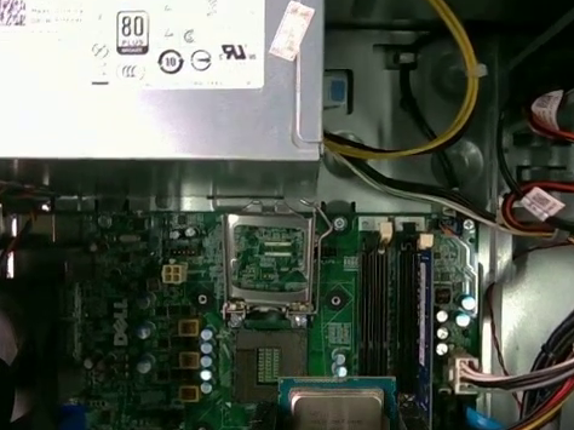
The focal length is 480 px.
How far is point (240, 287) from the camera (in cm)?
26.8
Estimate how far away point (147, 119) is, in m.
0.13
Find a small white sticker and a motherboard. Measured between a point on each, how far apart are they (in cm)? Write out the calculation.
Small white sticker: pixel (298, 15), depth: about 12.8 cm
Motherboard: pixel (225, 328), depth: about 26.9 cm
Offset in the image plane: about 12.1 cm
Depth offset = 26.9 - 12.8 = 14.1 cm
Total distance = sqrt(offset in the image plane^2 + depth offset^2) = sqrt(12.1^2 + 14.1^2) = 18.6 cm
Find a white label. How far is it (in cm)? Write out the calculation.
Position in the image: (545, 105)
Edges: (545, 127), (548, 92)
Apparent size = sqrt((548 - 545)^2 + (127 - 92)^2) = 35 px
Actual size: about 1.5 cm
Depth = focal length * actual size / apparent size = 480 * 1.5 / 35 = 20.6 cm
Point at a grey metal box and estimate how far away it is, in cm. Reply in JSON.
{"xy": [45, 93], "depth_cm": 12.8}
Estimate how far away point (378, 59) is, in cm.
28.0
